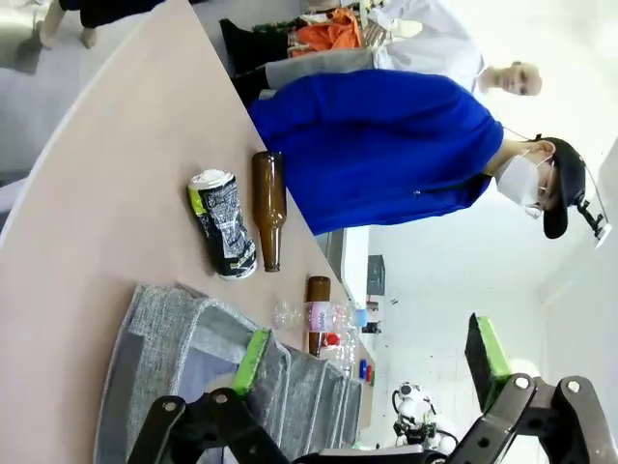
Can you tell how far the silver can is from the camera?
Options: 10.8 centimetres | 5.6 centimetres | 20.8 centimetres | 40.4 centimetres
=> 40.4 centimetres
Would a ruler show the silver can as wider than 3 centimetres?
Options: No | Yes
=> Yes
What is the maximum extent of the silver can?
Options: 9.6 centimetres | 4.8 centimetres | 6.8 centimetres | 13.5 centimetres
=> 13.5 centimetres
